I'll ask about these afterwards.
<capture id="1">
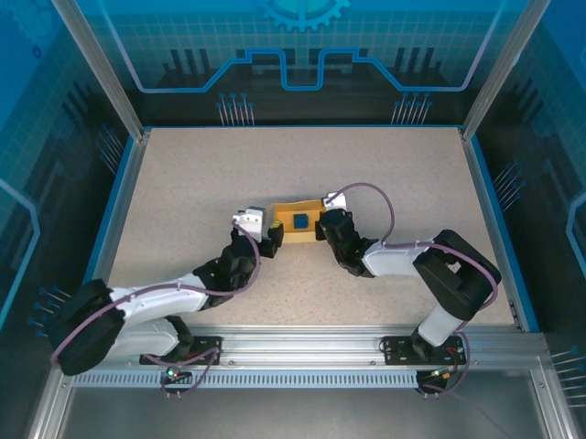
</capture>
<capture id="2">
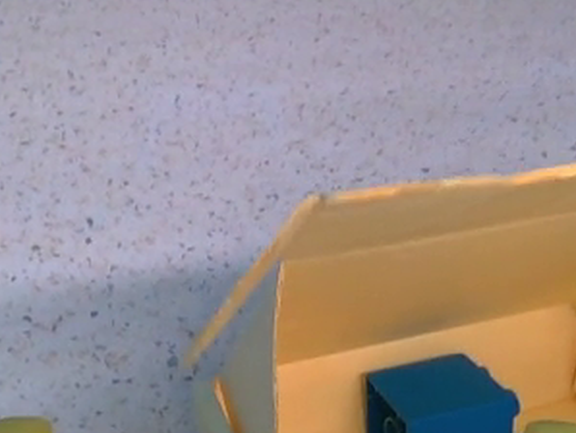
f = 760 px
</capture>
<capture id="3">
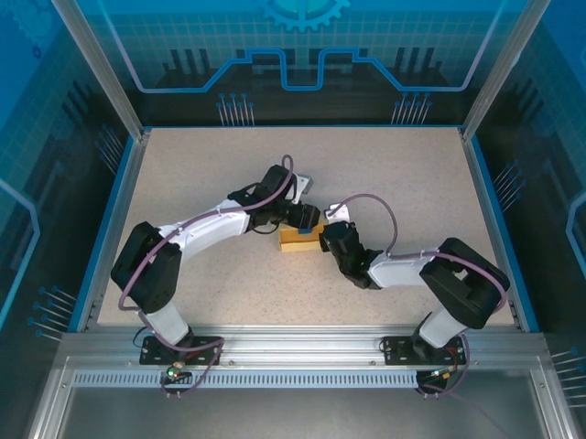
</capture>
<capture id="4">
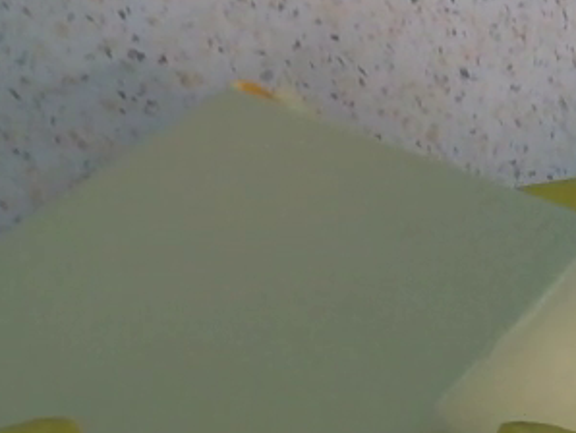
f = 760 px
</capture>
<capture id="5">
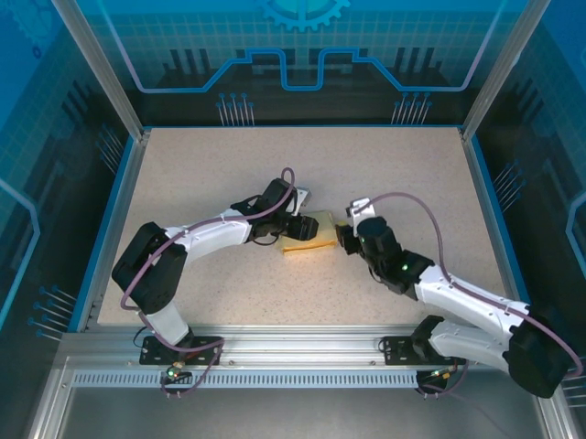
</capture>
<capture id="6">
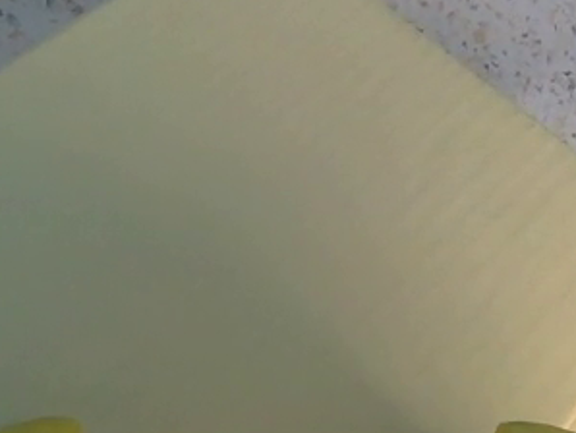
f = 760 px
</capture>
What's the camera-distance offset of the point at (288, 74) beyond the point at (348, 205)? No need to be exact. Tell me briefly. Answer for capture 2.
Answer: It's 307 mm farther away.
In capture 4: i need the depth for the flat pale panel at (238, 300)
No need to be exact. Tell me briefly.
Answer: 126 mm.
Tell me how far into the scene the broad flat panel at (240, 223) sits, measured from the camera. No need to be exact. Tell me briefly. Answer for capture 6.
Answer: The broad flat panel at (240, 223) sits about 114 mm away.
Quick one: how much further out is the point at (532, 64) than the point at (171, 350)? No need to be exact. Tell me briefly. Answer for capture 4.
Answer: 145 mm.
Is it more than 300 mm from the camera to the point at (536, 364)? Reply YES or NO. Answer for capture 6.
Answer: NO
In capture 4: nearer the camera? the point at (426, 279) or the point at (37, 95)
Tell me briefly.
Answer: Looks like the point at (426, 279).
